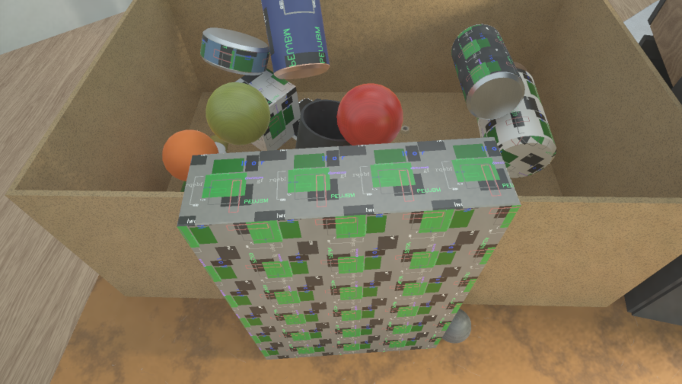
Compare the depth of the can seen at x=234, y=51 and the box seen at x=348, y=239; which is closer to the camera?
box
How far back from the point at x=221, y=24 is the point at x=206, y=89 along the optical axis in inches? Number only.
4.1
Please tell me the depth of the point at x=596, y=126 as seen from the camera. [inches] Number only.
19.8
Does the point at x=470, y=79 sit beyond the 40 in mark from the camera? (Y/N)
N
